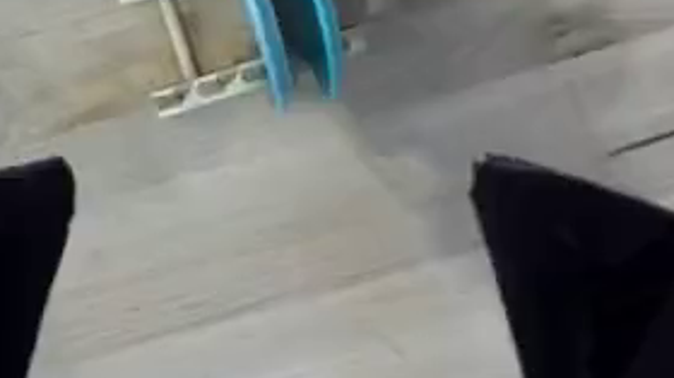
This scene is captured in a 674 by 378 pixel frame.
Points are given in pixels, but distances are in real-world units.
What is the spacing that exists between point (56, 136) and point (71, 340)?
126 mm

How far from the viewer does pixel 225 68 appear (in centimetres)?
50.2

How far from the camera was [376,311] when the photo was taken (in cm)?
52.9

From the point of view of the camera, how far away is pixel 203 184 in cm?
51.6

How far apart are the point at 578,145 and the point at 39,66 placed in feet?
1.035

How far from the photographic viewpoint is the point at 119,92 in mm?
507

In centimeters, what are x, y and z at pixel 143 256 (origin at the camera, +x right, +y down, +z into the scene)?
(-11.7, 4.0, 52.4)

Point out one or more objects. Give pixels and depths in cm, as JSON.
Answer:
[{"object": "rack", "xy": [196, 37], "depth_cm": 50.1}]

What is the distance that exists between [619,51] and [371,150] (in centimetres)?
14.8

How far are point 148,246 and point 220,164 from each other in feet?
0.218

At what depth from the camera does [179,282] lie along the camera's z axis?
20.75 inches

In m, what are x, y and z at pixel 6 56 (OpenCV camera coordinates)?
(-0.197, -0.078, 0.504)

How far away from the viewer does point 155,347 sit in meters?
0.534

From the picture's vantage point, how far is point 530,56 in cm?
50.2

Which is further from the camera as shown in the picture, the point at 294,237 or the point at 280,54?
the point at 294,237

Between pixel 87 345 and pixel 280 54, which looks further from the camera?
pixel 87 345

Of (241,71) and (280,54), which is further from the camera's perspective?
(241,71)

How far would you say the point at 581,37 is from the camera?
500 mm
